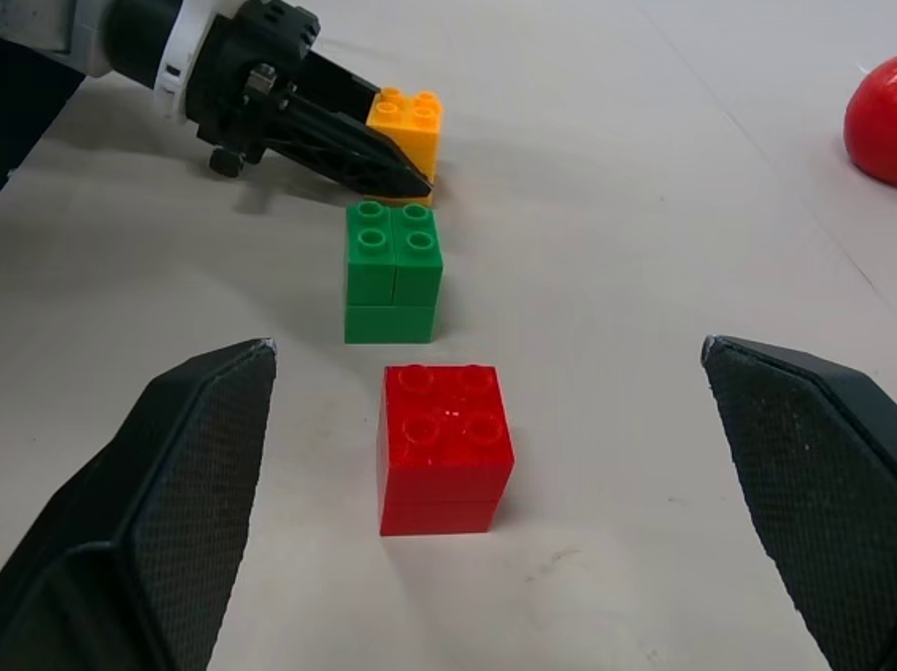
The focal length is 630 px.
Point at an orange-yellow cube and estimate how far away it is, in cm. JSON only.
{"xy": [407, 124], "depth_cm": 27.2}
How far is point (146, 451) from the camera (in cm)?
6.5
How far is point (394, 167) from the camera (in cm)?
26.5
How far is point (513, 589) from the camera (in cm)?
16.5
